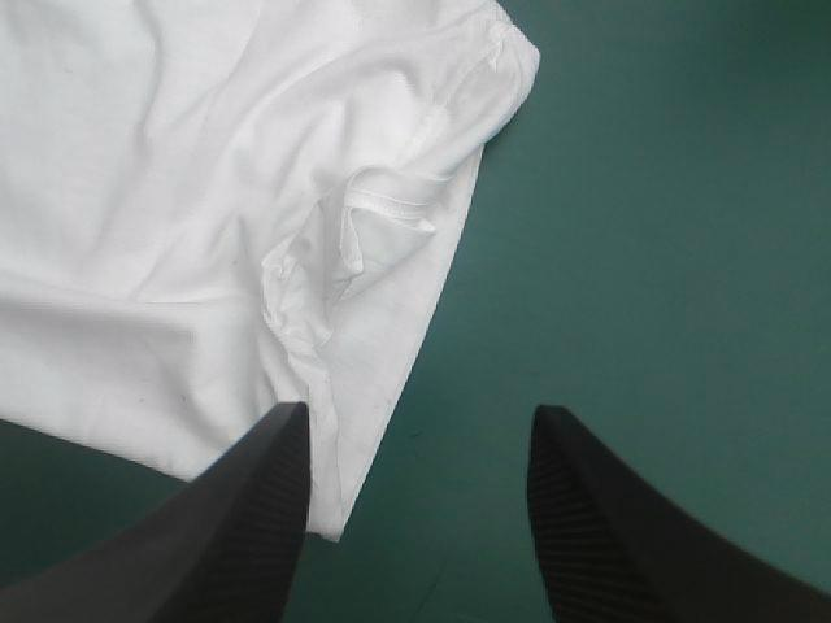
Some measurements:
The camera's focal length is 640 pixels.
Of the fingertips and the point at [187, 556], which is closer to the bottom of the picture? the point at [187, 556]
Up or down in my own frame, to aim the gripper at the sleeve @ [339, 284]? down
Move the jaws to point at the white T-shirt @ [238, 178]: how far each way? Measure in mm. left 90, up 8
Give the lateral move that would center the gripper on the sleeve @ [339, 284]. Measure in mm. left 35
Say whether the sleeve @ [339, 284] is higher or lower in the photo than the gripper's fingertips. higher
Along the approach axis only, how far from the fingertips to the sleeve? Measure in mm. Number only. 164
